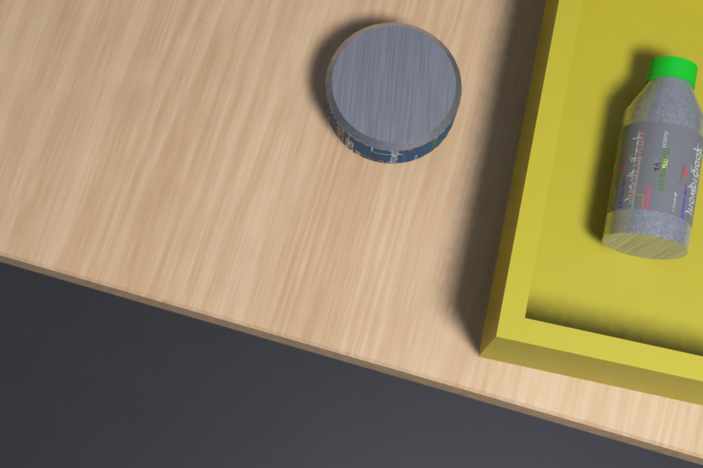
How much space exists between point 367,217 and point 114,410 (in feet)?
2.515

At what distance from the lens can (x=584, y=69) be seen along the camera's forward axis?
0.790 metres

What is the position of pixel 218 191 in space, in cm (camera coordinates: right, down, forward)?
(-8.4, -2.7, 76.5)

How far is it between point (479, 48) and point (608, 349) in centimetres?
23.1

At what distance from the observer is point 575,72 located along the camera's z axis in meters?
0.789

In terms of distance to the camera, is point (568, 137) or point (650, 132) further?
point (568, 137)

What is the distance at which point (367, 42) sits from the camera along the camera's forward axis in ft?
2.479

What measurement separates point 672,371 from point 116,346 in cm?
91.4

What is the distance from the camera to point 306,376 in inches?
57.26

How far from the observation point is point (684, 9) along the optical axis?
2.633 ft

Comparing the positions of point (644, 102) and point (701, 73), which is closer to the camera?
point (644, 102)

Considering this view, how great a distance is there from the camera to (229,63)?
30.97 inches

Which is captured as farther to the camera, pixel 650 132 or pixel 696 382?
pixel 650 132

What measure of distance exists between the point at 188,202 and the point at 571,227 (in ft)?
0.792

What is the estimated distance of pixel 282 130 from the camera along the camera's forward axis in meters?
0.776

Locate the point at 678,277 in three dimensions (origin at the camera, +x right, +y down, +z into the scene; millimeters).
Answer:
(204, 27, 757)

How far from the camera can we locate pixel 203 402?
1443mm
